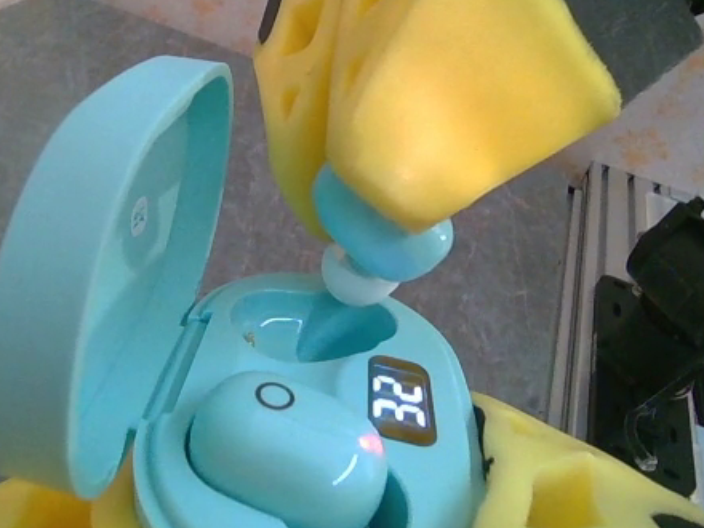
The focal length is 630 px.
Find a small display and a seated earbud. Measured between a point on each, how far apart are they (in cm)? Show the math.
Small display: at (400, 405), depth ≈ 7.7 cm
Seated earbud: at (282, 460), depth ≈ 5.9 cm
Offset in the image plane ≈ 1.4 cm
Depth offset = 7.7 - 5.9 = 1.8 cm
Distance = √(offset in the image plane² + depth offset²) = √(1.4² + 1.8²) = 2.3 cm
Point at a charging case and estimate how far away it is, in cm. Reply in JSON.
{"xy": [426, 485], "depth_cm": 6.6}
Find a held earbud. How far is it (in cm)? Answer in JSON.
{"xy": [383, 256], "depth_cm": 8.3}
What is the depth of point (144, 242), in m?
0.089
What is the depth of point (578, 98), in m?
0.079
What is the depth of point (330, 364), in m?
0.083
